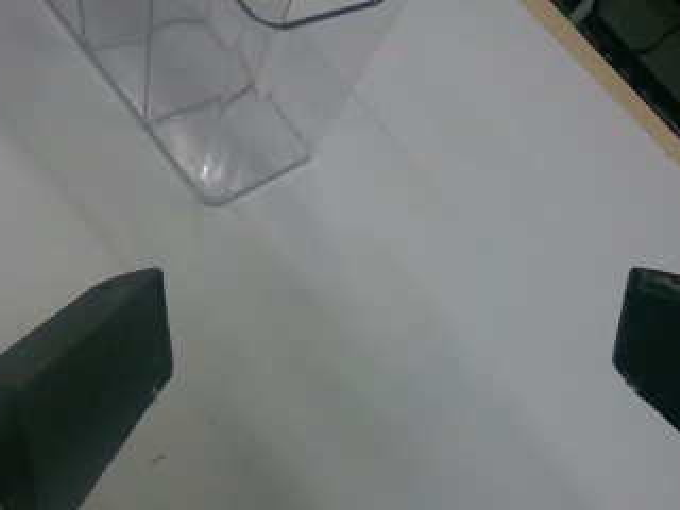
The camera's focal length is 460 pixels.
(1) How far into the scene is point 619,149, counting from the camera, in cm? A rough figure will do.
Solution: 32 cm
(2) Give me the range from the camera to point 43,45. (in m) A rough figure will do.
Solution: 0.18 m
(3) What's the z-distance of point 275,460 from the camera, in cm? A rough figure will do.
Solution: 15 cm
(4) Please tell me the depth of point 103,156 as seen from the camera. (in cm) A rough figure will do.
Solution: 17 cm
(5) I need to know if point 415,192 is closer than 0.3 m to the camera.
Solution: Yes
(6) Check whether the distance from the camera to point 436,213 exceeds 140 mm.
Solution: Yes
